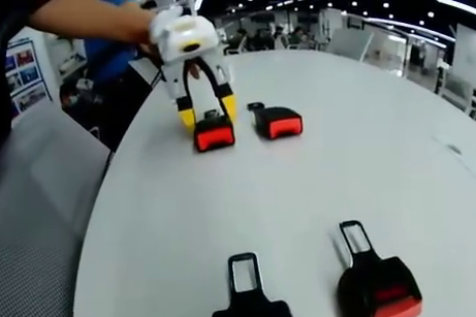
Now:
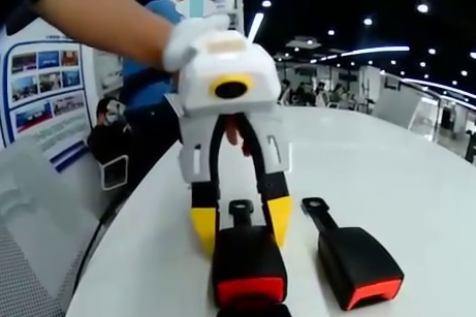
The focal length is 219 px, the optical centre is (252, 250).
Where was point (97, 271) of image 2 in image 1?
[117, 168]
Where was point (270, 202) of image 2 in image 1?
[223, 99]
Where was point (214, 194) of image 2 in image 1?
[190, 103]
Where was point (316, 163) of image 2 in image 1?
[261, 87]
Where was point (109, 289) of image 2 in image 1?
[130, 170]
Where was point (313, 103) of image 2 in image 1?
[272, 47]
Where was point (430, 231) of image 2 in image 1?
[344, 112]
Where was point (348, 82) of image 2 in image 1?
[308, 24]
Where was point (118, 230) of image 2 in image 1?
[125, 148]
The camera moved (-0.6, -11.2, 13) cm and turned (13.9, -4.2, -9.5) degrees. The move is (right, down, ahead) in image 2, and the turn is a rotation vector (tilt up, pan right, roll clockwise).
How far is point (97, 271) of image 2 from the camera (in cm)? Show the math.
Match in image 1: (117, 168)
Lens distortion: too large to triangulate
Depth by eye ≈ 19.5 cm
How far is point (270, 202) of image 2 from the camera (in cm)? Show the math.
Match in image 1: (223, 99)
Lens distortion: too large to triangulate
Depth by eye ≈ 18.2 cm
